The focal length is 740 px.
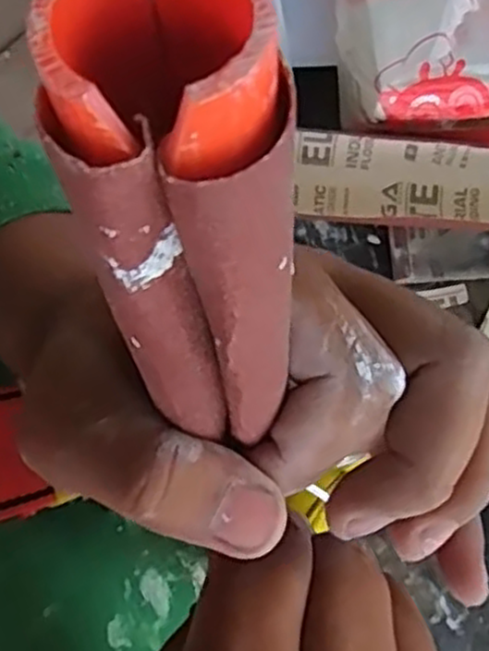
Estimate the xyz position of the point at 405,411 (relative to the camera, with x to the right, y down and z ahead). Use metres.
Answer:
(0.037, 0.019, 0.170)

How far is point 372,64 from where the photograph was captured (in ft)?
1.977

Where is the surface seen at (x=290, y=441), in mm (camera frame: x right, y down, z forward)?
(10, 25, 165)

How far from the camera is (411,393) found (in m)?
0.170

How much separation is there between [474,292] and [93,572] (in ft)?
1.608

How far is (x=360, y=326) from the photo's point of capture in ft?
0.538

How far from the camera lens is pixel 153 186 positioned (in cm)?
8.2

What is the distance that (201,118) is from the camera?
0.074m

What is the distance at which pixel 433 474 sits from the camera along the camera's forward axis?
166mm

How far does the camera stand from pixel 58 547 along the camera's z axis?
0.278m

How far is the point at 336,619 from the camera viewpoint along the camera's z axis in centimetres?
18.5

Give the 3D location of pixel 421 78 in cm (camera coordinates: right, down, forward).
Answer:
(14.2, -20.0, 57.3)

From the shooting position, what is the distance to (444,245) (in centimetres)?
68.0
